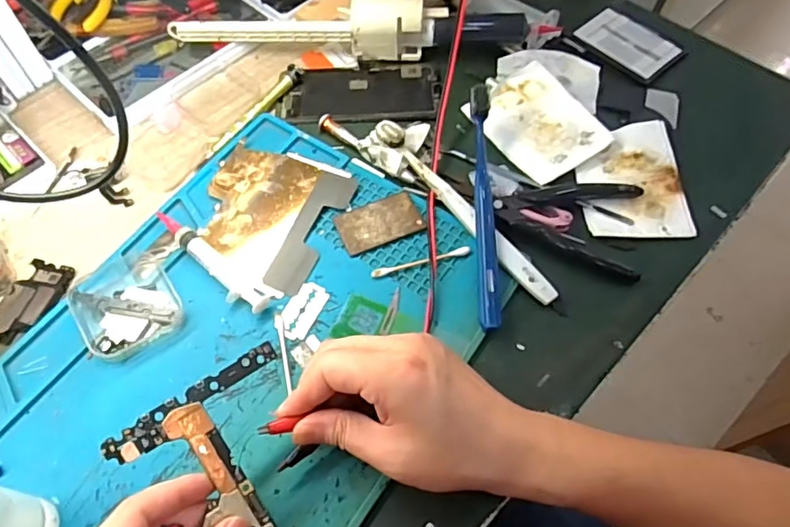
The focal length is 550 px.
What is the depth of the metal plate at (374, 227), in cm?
40.3
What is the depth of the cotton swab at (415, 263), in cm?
38.7
